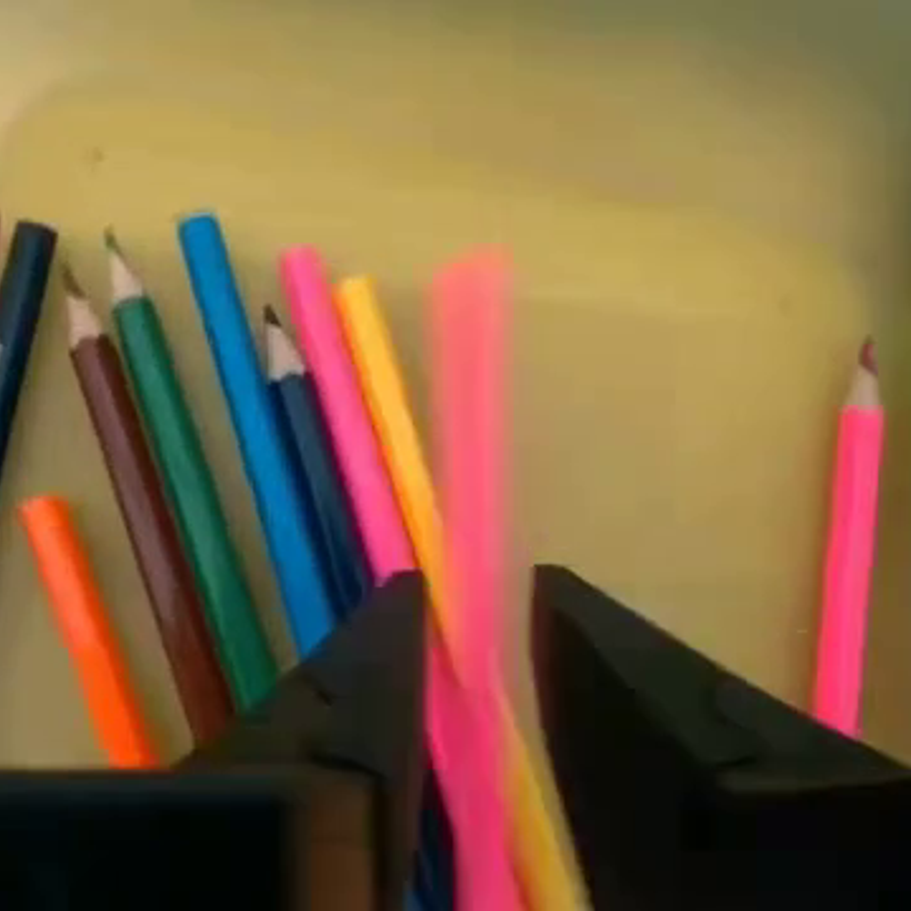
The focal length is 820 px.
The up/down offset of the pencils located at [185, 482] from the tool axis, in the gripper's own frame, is 0.5 cm up.
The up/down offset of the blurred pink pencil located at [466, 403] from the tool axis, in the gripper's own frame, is 1.4 cm up.
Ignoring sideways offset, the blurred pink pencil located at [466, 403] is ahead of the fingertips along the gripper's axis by 4.3 cm.
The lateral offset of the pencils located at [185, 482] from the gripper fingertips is 4.5 cm left.
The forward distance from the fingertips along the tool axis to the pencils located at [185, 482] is 2.9 cm.
